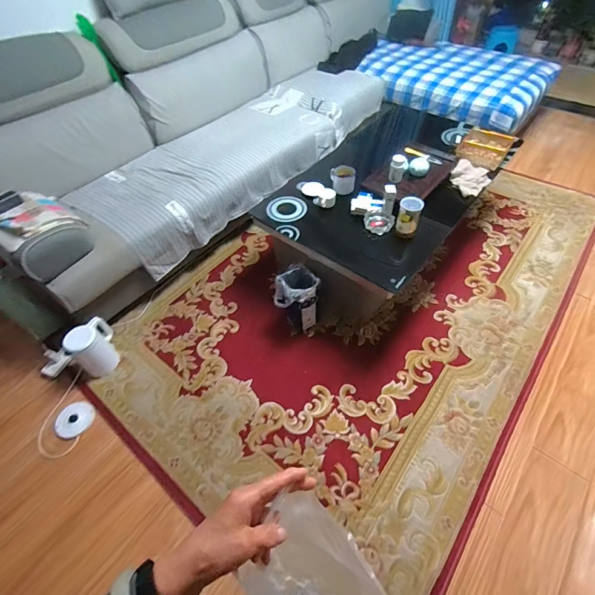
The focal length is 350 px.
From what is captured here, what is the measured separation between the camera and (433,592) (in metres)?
1.074

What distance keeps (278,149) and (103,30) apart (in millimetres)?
1061

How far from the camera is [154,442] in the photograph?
138.0 cm

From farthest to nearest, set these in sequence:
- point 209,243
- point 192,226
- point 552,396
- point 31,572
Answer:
point 209,243 → point 192,226 → point 552,396 → point 31,572

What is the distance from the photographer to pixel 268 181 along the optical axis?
1.994 meters

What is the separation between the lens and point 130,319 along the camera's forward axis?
1757 mm

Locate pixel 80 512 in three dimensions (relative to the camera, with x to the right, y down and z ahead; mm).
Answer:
(-776, 769, 1237)

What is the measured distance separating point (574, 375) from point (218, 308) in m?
1.633

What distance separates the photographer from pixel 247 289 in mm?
1846

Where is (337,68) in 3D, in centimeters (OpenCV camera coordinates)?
(28.6, -164.8, 249.0)

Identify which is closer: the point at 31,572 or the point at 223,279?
the point at 31,572

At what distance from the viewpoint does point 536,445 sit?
4.313ft

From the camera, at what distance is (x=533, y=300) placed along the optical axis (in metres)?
1.704

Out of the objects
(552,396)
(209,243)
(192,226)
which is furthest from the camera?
(209,243)

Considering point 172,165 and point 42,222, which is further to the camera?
point 172,165

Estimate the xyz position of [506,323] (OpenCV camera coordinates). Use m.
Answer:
(0.983, 0.124, 1.627)

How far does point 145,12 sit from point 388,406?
2.438 m

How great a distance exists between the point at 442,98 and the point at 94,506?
2.900 m

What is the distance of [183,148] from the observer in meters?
1.929

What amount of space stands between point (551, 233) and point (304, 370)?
5.353 ft

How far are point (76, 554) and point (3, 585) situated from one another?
21.9 cm

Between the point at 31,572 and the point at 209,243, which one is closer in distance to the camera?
the point at 31,572

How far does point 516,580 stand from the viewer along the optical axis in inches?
42.66
